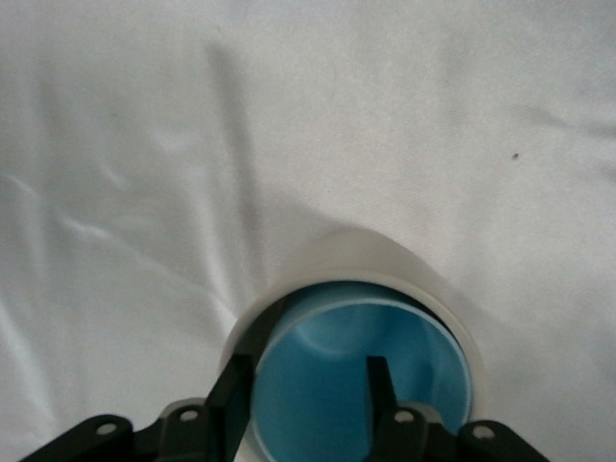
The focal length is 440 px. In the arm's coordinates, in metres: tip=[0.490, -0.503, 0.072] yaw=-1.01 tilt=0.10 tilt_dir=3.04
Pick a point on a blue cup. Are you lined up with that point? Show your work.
Blue cup: pixel (343, 403)
Spot straight below the gripper: (321, 328)
Error right in the picture ≈ 0.013 m
Error up in the picture ≈ -0.023 m
Picture right, in the arm's axes = (cos(yaw), sin(yaw)) = (cos(-1.01), sin(-1.01)) = (0.532, -0.847)
Picture up, in the arm's axes = (-sin(yaw), cos(yaw)) = (0.847, 0.532)
Move = error right × picture right + error up × picture up = 0.013 × (0.532, -0.847) + (-0.023) × (0.847, 0.532) = (-0.013, -0.023) m
Target = tip + move = (0.490, -0.503) + (-0.013, -0.023) = (0.477, -0.526) m
Length of the move = √((-0.013)² + (-0.023)²) = 0.026 m
Lined up (within 0.02 m)? 0.026 ≥ 0.02, so no
